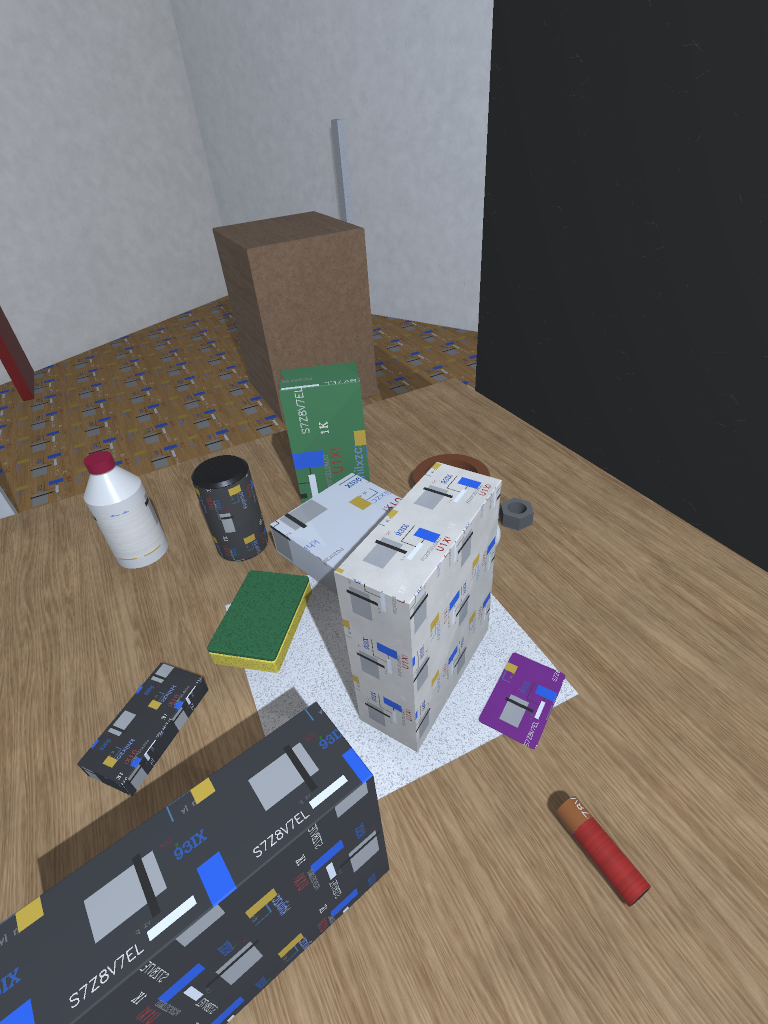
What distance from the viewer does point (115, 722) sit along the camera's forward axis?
1.562 ft

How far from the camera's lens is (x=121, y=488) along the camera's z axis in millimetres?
609

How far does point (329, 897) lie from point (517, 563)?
1.301ft

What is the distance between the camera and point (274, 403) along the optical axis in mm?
2375

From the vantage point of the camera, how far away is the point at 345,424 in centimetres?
67.8

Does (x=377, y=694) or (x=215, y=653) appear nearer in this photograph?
(x=377, y=694)

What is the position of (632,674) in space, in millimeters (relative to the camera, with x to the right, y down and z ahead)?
(239, 156, 505)

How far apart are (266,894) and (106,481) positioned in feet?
1.559

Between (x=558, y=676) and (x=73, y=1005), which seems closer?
(x=73, y=1005)

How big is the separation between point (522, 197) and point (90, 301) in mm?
3179

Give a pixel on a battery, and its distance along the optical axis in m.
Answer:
(603, 851), 0.375 m

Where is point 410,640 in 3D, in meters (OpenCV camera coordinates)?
(0.018, 0.088, 0.360)

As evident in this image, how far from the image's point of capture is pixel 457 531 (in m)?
0.385

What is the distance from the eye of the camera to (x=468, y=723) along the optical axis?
47.7 cm

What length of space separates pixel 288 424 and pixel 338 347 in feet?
5.669

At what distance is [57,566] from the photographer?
68.0 cm

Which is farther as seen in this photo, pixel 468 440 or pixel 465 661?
pixel 468 440

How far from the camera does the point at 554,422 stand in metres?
0.910

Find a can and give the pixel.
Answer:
[230,507]
